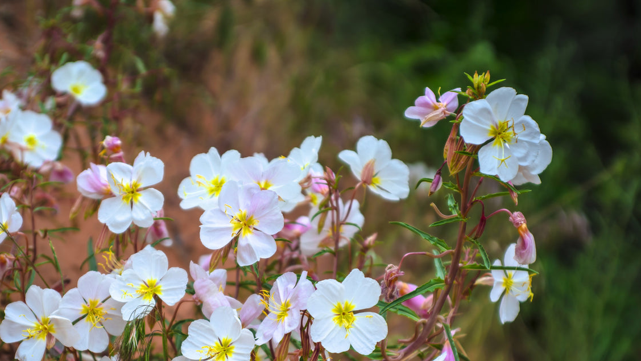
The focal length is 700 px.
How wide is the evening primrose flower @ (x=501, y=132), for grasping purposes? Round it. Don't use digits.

Six centimetres.

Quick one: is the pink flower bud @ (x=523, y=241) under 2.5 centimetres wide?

Yep.

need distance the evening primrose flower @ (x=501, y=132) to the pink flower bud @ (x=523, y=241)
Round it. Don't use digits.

Eight centimetres.

